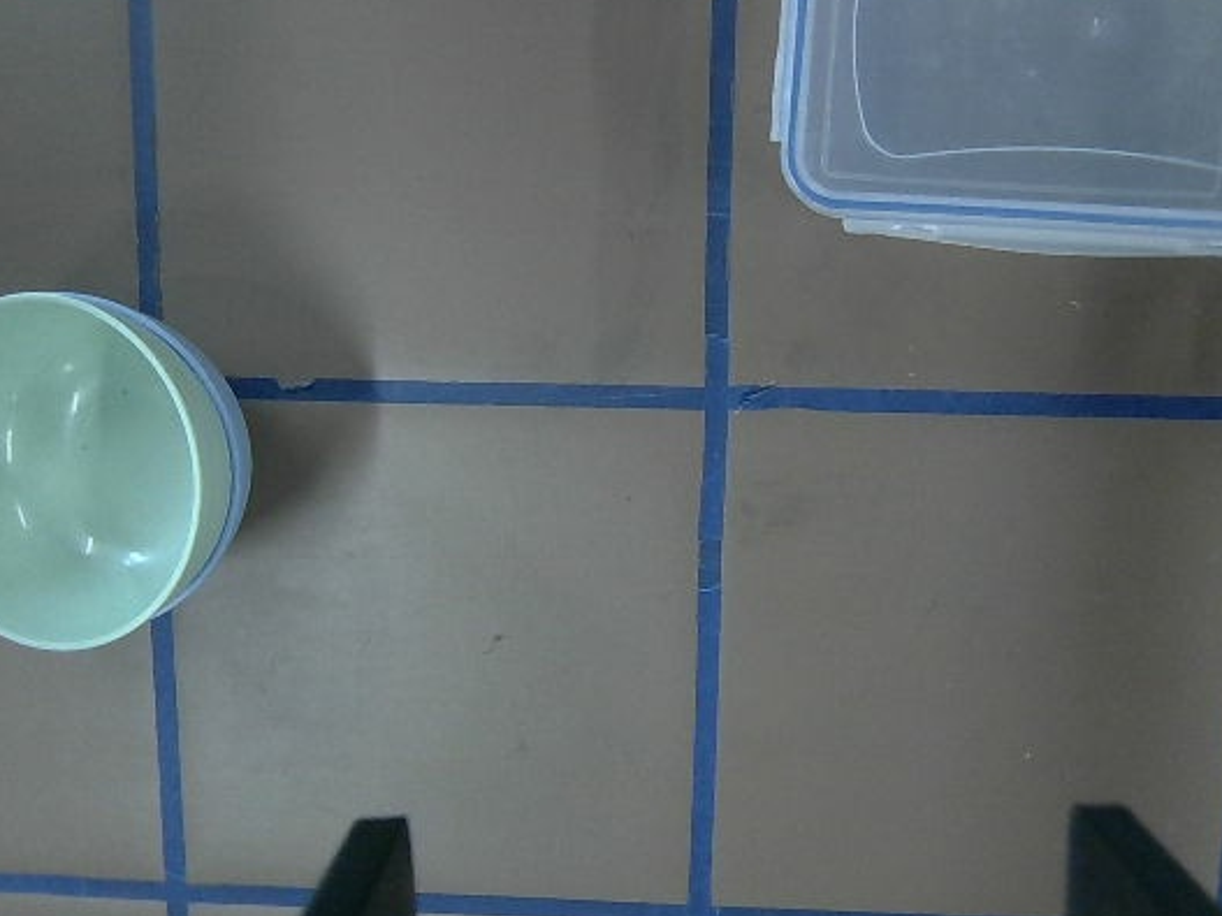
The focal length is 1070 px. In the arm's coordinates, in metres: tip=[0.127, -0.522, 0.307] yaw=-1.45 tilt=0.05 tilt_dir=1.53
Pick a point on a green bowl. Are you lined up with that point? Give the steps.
Green bowl: pixel (70, 458)
Going straight down, the gripper lands at: (721, 520)
Offset right in the picture ≈ -0.283 m
Offset up in the picture ≈ 0.030 m
Picture right, in the arm's axes = (cos(yaw), sin(yaw)) = (cos(-1.45), sin(-1.45)) = (0.121, -0.993)
Picture up, in the arm's axes = (-sin(yaw), cos(yaw)) = (0.993, 0.121)
Move = offset right × picture right + offset up × picture up = -0.283 × (0.121, -0.993) + 0.030 × (0.993, 0.121) = (-0.004, 0.285) m
New position = tip + move = (0.127, -0.522) + (-0.004, 0.285) = (0.123, -0.237) m
Distance to move = √((-0.004)² + 0.285²) = 0.285 m
Lined up (within 0.02 m)? 0.285 ≥ 0.02, so no
